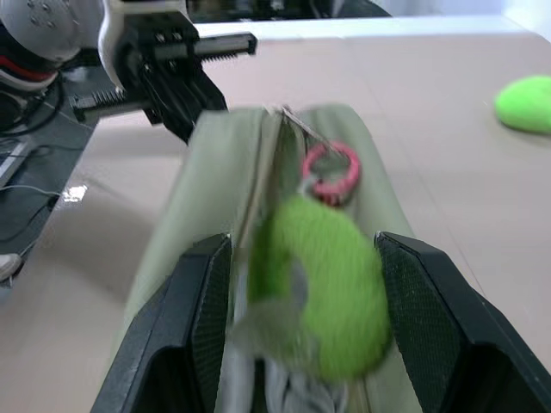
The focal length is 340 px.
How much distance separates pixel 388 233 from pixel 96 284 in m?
0.26

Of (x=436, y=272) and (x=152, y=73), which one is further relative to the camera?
(x=152, y=73)

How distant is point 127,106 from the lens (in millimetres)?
206

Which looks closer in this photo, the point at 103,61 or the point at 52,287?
the point at 103,61

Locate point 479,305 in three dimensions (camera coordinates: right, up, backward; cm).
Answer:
(4.0, -1.9, -6.5)

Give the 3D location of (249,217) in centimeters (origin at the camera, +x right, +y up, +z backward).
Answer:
(-0.7, -0.4, -11.6)

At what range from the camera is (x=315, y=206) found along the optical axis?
11.2 cm

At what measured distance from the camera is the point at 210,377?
0.228 feet

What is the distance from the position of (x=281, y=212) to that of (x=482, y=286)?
23.5 centimetres

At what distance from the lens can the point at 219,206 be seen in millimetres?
115

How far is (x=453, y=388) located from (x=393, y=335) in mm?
27

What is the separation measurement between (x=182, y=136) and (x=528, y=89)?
43.5cm

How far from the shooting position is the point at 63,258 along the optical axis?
294 mm

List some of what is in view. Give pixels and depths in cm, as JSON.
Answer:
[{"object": "green plush keychain", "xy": [323, 285], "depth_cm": 9.7}]

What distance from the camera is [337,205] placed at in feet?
0.41

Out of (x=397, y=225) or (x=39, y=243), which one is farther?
(x=39, y=243)

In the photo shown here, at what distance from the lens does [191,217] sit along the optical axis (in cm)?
11.2

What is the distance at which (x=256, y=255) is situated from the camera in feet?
0.38
